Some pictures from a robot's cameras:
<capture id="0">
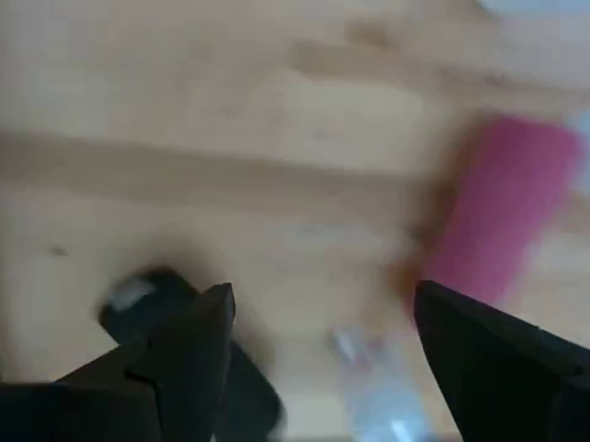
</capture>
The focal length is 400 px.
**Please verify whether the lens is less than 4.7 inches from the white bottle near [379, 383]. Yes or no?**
no

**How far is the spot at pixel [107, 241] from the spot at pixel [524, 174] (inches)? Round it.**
8

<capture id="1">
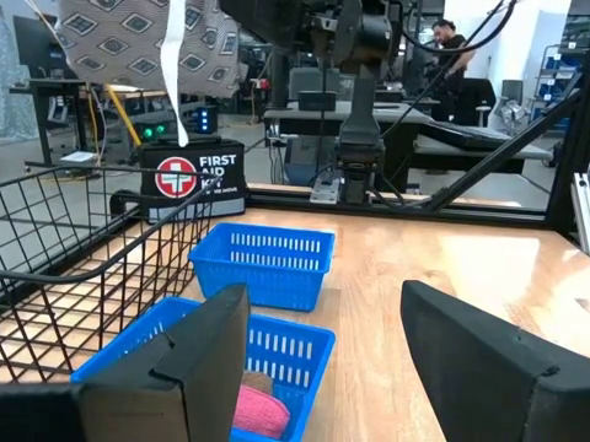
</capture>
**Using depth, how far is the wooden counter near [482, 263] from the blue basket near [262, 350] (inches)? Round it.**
15

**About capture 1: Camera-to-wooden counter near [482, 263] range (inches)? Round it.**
22

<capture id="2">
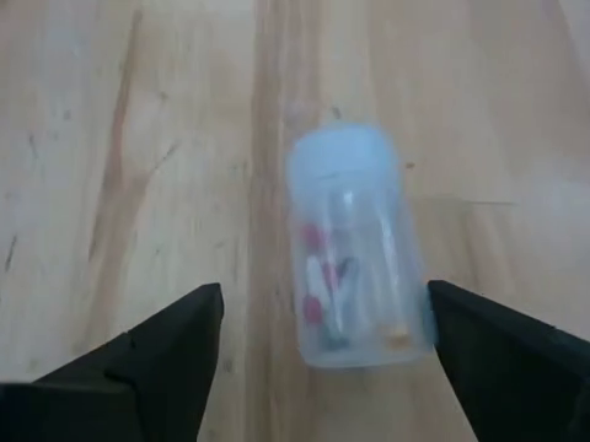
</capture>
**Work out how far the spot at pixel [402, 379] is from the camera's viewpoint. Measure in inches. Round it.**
5

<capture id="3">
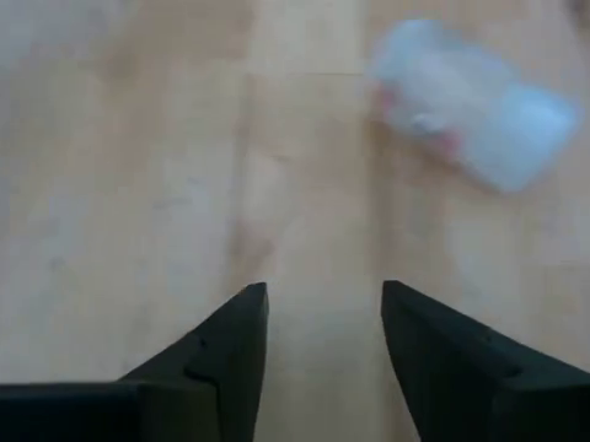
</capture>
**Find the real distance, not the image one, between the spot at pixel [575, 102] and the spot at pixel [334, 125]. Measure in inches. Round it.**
4

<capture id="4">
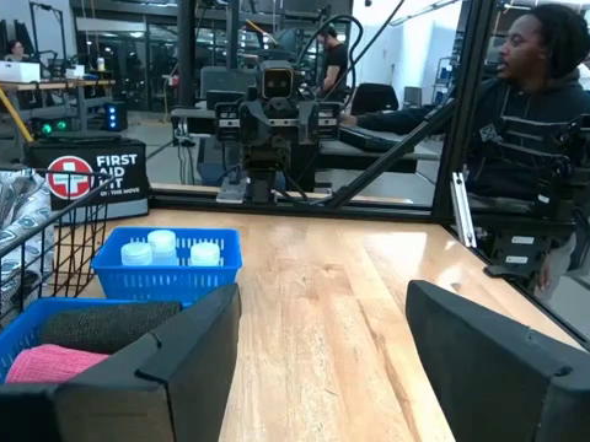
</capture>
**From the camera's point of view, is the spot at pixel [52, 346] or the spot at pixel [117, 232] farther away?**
spot at pixel [117, 232]

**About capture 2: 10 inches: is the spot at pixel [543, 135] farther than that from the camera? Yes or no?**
no

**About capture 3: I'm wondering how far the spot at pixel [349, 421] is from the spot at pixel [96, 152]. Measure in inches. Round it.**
5

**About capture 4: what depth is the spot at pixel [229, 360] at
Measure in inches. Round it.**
4

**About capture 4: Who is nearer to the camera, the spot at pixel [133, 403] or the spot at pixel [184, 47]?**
spot at pixel [133, 403]

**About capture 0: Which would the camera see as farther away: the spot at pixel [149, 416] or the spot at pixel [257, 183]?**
spot at pixel [257, 183]

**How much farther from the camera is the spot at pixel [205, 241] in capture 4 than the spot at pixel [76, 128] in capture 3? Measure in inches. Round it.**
14

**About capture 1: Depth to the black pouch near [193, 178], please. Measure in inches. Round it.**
26

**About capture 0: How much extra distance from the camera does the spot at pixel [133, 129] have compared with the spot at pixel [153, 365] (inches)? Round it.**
4

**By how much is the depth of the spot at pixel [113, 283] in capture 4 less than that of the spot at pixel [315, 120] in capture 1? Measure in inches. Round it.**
26

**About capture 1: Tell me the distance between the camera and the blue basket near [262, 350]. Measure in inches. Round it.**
13

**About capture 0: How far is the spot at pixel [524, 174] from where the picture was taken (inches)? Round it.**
7

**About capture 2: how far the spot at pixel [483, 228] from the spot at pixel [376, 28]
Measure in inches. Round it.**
4

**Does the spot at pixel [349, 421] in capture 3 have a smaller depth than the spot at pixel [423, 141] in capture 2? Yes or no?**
yes

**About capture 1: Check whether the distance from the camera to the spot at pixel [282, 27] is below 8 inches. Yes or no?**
no

